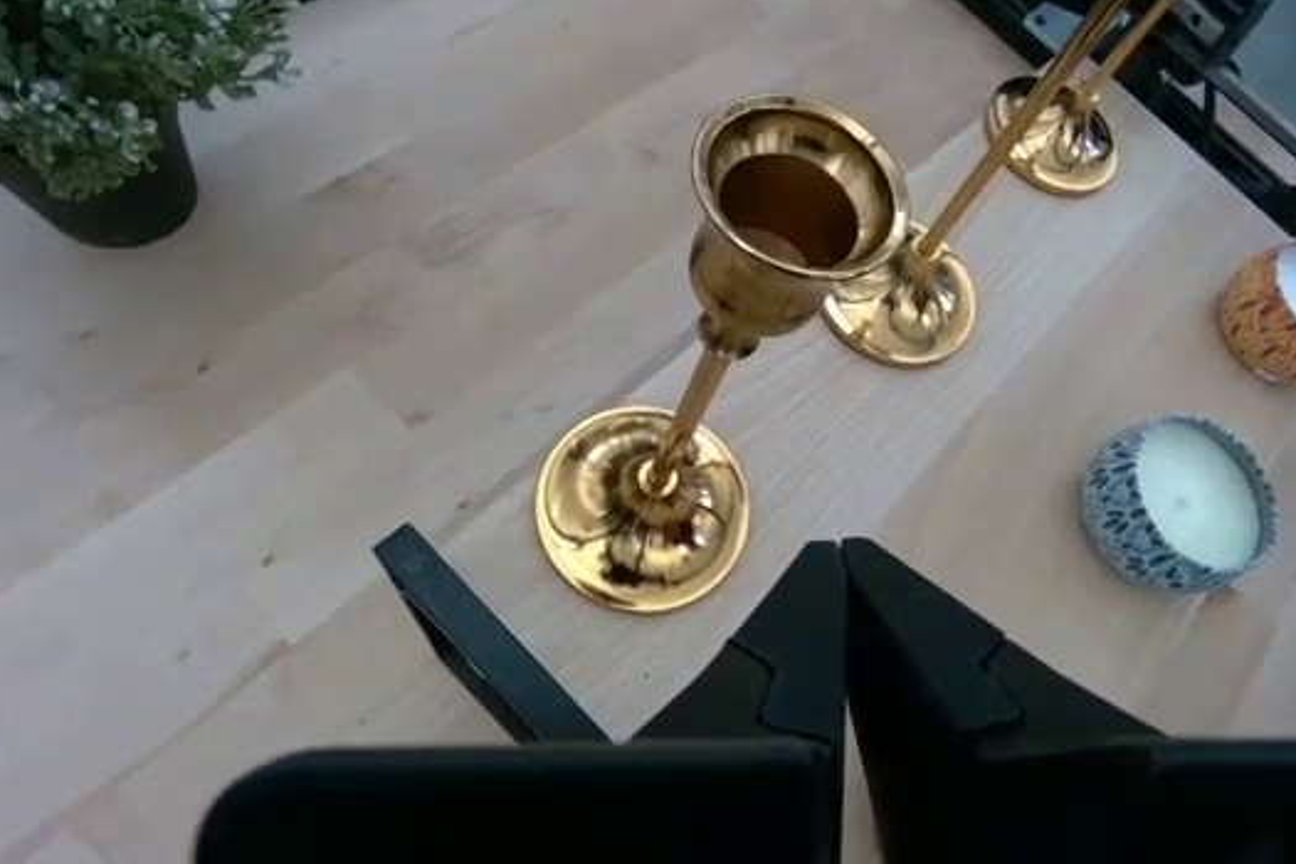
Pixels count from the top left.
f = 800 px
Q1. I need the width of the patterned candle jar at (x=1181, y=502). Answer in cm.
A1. 6.9 cm

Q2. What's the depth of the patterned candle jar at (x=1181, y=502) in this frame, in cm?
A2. 27.7 cm

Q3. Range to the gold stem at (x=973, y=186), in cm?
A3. 25.8 cm

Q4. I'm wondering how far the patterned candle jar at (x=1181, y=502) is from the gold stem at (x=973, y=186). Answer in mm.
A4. 131 mm

